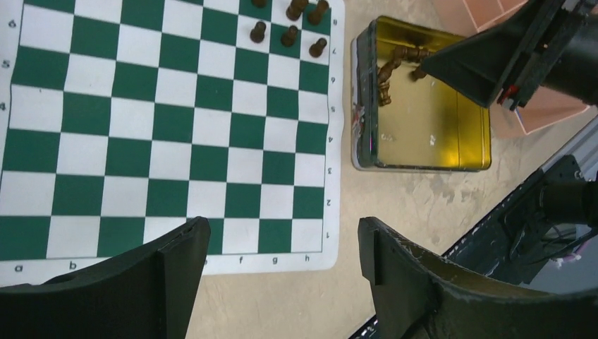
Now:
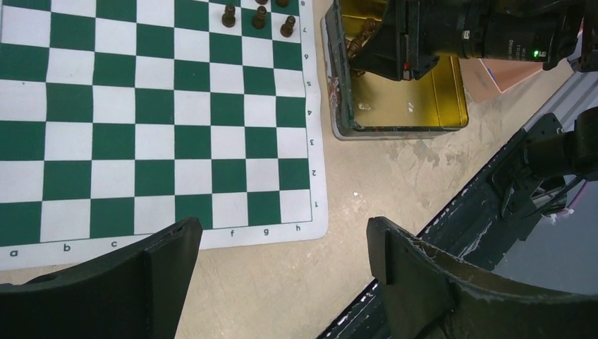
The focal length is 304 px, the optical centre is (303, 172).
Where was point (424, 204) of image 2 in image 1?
[434, 240]
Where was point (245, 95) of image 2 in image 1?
[266, 118]
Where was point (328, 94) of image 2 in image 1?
[351, 121]
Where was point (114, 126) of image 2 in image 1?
[130, 142]
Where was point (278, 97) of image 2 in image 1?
[300, 122]
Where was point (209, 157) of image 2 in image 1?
[225, 180]
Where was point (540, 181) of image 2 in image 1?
[552, 225]
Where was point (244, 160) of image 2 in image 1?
[259, 185]
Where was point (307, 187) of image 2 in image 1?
[320, 217]
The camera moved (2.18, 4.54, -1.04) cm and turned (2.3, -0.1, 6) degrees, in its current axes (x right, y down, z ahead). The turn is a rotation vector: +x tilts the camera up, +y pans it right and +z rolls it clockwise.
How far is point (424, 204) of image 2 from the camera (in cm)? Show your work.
In image 1: (434, 240)
Lens distortion: small
Corrected for the turn = (434, 240) rotated by (-2.3, 0.1, -6) degrees = (443, 239)
Disparity in y = 239 - 204 = 35 px
Pixels from centre = 239 - 172 = 67 px
Depth = (focal length · move down - pixels from centre · move ahead) / disparity = (304 · 4.54 - 67 · (-1.04)) / 35 = (1380.16 - (-69.68)) / 35 = 1449.84 / 35 = 41.4 cm
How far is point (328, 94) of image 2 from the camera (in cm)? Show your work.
In image 1: (351, 121)
Lens distortion: small
Corrected for the turn = (351, 121) rotated by (-2.3, 0.1, -6) degrees = (346, 129)
Disparity in y = 129 - 94 = 35 px
Pixels from centre = 129 - 172 = -43 px
Depth = (focal length · move down - pixels from centre · move ahead) / disparity = (304 · 4.54 - (-43) · (-1.04)) / 35 = (1380.16 - 44.72) / 35 = 1335.44 / 35 = 38.2 cm
